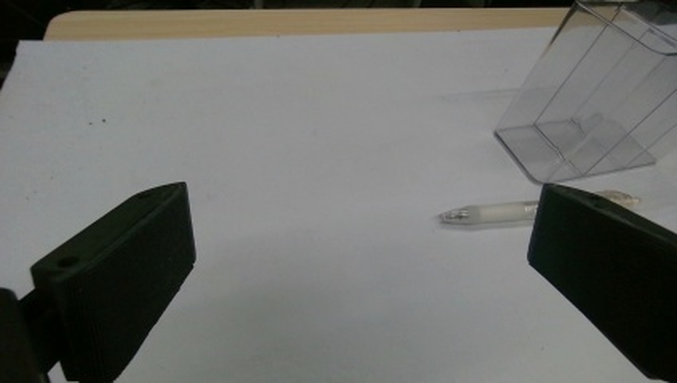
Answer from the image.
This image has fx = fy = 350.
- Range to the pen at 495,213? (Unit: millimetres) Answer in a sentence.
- The pen at 495,213 lies at roughly 212 mm from the camera.
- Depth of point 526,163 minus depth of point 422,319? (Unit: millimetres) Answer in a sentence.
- The offset in depth of point 526,163 relative to point 422,319 is 79 mm.
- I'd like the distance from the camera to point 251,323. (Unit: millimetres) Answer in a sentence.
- Looking through the camera, point 251,323 is about 164 mm away.
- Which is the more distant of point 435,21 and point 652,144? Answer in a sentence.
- Comparing point 435,21 with point 652,144, the object at greater depth is point 435,21.
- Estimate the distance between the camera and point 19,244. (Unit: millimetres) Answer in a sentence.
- The camera sees point 19,244 at a depth of 171 mm.
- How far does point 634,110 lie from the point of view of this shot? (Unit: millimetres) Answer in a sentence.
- As far as I can tell, point 634,110 is 209 mm from the camera.
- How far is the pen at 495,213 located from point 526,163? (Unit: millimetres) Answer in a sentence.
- The real-world distance between the pen at 495,213 and point 526,163 is approximately 69 mm.
